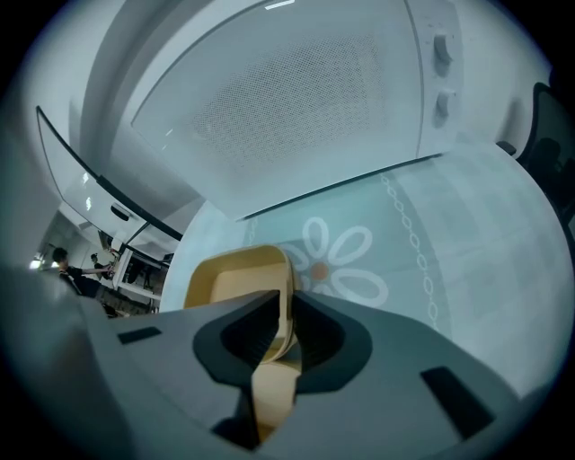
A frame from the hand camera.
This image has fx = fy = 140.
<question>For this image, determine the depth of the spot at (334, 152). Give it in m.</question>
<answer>Approximately 0.160 metres.</answer>
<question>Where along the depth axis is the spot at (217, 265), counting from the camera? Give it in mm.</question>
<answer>Approximately 191 millimetres.</answer>
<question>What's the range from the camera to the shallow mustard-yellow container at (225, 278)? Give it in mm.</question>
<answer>Approximately 195 millimetres.</answer>
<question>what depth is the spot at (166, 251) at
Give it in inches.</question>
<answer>Approximately 70.5 inches.</answer>
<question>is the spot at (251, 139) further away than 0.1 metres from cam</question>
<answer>Yes.</answer>
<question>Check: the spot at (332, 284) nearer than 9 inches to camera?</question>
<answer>Yes.</answer>
